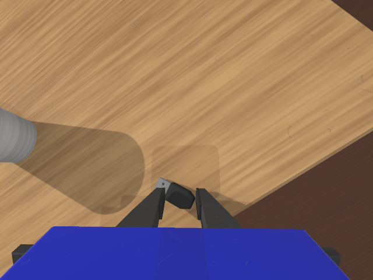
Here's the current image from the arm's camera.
Operator: depth check: the plug near (176, 194) vs pixel (43, 151), which is farther
Tell me briefly.
Robot: Pixel (43, 151) lies farther out.
Operator: Estimate the camera's range to pixel (204, 81). In inches, please. Tell me briefly.
Robot: Estimated at 7.6 inches.
Operator: How far is pixel (318, 199) from me, looking through this camera? In inches, please. Tell me briefly.
Robot: It's roughly 29.0 inches from the lens.
